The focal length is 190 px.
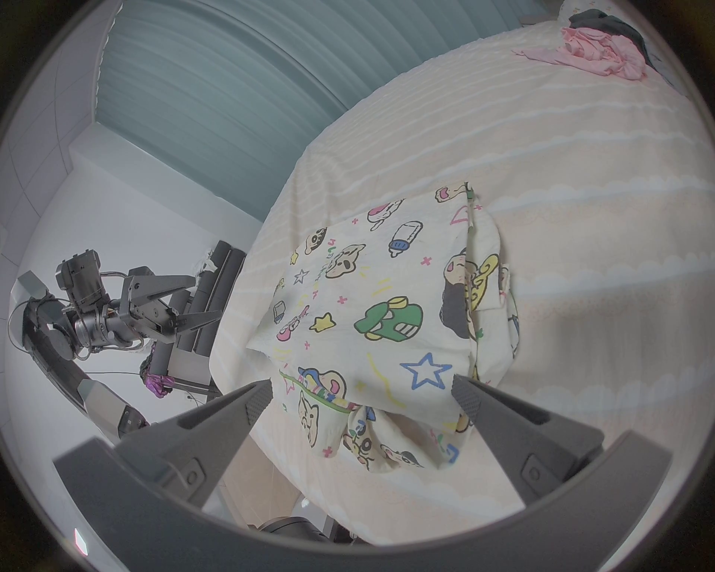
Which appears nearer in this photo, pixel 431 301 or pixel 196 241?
pixel 431 301

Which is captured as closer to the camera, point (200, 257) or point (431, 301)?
point (431, 301)

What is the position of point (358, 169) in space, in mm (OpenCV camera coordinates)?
(3, -251, 376)

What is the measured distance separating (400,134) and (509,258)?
0.360 metres

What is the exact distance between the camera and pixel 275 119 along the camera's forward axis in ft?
3.560

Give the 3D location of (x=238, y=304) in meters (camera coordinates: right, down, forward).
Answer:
(-0.381, 0.059, 0.563)

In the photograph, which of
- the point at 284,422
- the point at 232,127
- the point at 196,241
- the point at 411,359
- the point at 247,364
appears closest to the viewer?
the point at 411,359

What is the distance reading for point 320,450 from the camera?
107mm

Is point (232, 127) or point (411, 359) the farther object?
point (232, 127)

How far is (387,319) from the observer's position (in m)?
0.134

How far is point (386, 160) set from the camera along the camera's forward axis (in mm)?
313

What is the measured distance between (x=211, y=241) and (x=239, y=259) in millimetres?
382

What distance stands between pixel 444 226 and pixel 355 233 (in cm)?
10.1

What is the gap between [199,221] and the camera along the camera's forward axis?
5.348ft

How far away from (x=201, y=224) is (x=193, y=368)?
1.502 meters

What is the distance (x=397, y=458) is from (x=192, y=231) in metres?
2.411

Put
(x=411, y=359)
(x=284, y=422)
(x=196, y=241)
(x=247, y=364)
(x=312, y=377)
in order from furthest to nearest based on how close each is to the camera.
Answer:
(x=196, y=241) > (x=247, y=364) > (x=284, y=422) > (x=312, y=377) > (x=411, y=359)

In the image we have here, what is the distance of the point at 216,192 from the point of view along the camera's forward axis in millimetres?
1740

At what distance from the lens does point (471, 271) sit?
0.115 meters

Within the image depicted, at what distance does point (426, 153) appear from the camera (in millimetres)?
244

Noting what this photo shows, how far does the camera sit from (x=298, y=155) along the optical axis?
1379 mm

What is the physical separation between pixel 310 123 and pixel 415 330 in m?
1.623

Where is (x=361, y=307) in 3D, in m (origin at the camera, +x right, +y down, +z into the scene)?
(0.003, 0.017, 0.155)
